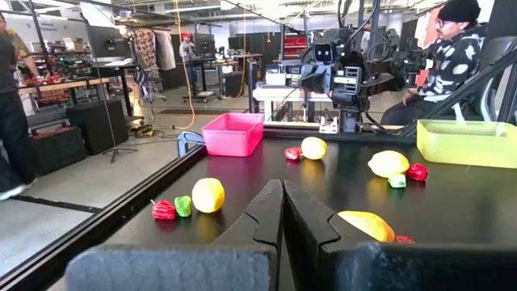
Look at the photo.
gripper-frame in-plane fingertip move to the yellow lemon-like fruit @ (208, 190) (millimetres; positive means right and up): (-91, -146)
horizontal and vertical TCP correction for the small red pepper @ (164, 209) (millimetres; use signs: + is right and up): (-159, -172)
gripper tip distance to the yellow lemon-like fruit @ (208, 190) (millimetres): 315
